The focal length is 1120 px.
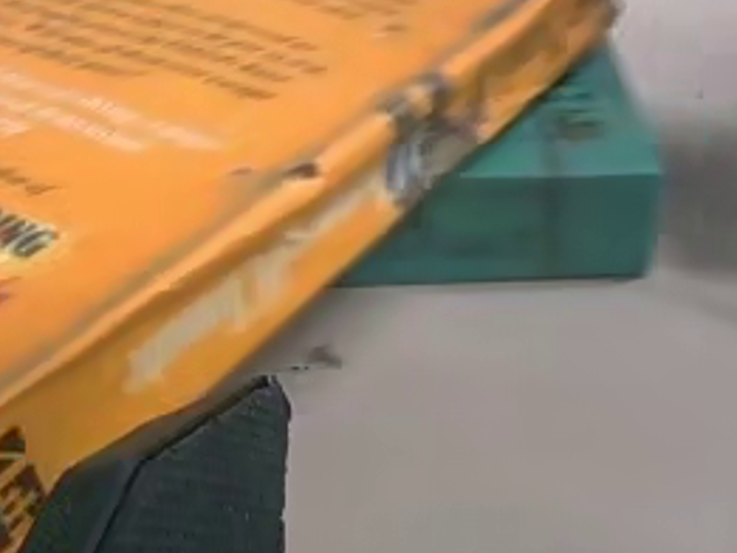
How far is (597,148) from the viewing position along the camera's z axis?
0.26 metres

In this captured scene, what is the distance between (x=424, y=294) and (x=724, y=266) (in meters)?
0.08

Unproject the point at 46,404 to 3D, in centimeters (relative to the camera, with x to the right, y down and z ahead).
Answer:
(-4.6, 1.9, 17.0)

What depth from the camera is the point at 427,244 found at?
0.27 metres

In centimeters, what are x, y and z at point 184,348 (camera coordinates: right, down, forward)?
(-3.0, 1.2, 19.2)

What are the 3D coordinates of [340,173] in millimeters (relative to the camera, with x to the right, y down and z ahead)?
(-5, -20, 214)

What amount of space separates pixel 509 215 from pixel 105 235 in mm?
102

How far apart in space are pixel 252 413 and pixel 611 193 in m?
0.17

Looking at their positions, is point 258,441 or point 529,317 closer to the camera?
point 258,441

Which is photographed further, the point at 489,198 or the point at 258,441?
the point at 489,198

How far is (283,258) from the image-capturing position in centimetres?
20.7

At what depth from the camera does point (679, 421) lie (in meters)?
0.24

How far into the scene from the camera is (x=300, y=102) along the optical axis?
23.0cm

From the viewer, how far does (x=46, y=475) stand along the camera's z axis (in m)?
0.17

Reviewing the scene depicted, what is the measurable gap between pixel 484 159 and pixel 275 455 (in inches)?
6.41

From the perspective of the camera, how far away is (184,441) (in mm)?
89

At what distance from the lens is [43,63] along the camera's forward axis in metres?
0.25

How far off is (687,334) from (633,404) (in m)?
0.03

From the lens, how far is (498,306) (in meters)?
0.27

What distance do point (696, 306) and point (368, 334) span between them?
0.08m
